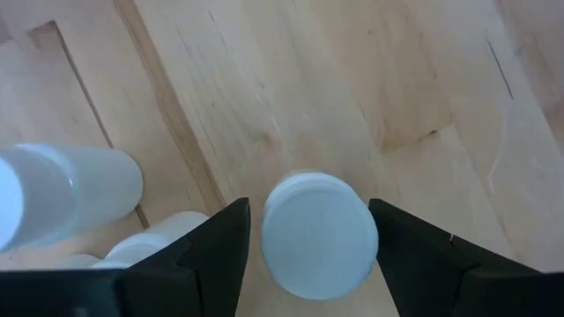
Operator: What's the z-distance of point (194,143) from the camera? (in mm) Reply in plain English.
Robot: The camera is 155 mm from point (194,143).
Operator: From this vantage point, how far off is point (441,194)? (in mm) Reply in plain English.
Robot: I'd estimate 155 mm.
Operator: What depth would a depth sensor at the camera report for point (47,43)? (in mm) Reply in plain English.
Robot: Around 155 mm.
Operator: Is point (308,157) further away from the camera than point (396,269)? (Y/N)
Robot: Y
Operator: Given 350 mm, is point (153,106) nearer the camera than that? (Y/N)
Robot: Y
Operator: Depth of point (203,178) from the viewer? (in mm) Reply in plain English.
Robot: The camera is 155 mm from point (203,178).
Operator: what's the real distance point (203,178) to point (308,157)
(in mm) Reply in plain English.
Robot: 59 mm
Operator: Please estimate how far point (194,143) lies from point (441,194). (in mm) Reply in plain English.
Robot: Somewhere around 137 mm.
